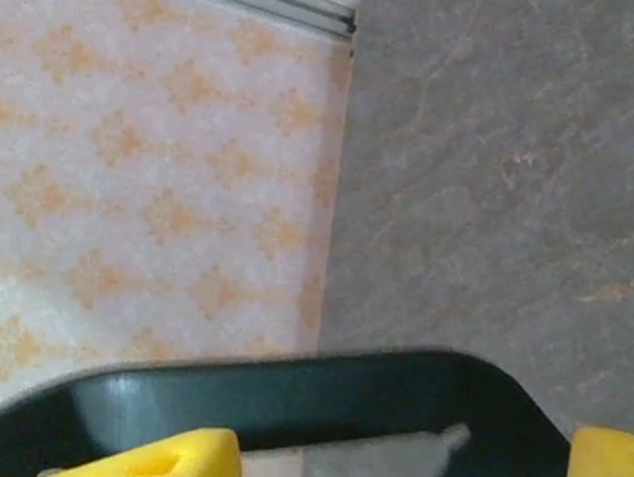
From the lens, the surface at (x=118, y=2) is about 0.75 m away.
Seen from the camera, the surface at (x=354, y=118) lies at a depth of 0.76 m.
A string stretched from the surface at (x=2, y=164) to the surface at (x=354, y=118) would measure 0.34 m.
The photo places the surface at (x=147, y=79) at a depth of 0.76 m.
The surface at (x=272, y=134) is more remote from the camera than the surface at (x=594, y=202) by 0.38 m.
